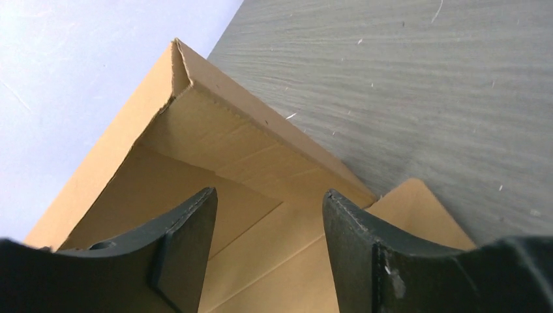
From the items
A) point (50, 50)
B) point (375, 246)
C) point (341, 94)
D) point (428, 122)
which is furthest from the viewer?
point (50, 50)

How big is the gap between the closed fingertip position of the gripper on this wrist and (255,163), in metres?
0.029

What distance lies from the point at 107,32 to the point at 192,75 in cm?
68.2

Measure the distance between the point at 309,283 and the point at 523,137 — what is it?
18.8 cm

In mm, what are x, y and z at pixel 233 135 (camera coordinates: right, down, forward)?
(-21, -13, 149)

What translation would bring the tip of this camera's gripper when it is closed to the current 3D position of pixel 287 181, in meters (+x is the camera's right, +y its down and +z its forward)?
(0.013, -0.003, 0.046)

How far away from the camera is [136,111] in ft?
0.501

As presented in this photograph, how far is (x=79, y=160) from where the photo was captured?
70.5cm

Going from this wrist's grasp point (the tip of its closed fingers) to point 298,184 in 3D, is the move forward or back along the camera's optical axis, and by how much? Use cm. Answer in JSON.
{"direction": "forward", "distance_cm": 5.0}

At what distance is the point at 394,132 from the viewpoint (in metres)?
0.248

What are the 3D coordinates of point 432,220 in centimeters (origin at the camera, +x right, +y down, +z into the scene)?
(10.6, 4.0, 18.6)

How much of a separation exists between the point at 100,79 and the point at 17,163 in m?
0.269

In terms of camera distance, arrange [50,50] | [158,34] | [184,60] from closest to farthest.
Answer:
[184,60] < [50,50] < [158,34]

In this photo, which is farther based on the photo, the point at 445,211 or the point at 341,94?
the point at 341,94

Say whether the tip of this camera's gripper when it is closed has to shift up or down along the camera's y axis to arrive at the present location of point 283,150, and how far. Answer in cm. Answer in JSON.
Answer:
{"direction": "up", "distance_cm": 2.4}

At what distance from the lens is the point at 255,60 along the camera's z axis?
50.6 cm

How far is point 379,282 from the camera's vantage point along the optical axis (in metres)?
0.072

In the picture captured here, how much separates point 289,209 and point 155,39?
0.630 meters

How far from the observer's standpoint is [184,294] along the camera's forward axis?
0.097m

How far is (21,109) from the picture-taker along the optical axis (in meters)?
0.615

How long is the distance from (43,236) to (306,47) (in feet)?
1.219

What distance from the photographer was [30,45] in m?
0.590

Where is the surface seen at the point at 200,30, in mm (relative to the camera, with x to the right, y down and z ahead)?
(-195, -348, 755)

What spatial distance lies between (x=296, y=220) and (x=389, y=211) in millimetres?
98

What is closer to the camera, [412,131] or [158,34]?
[412,131]

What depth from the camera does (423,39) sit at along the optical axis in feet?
0.886
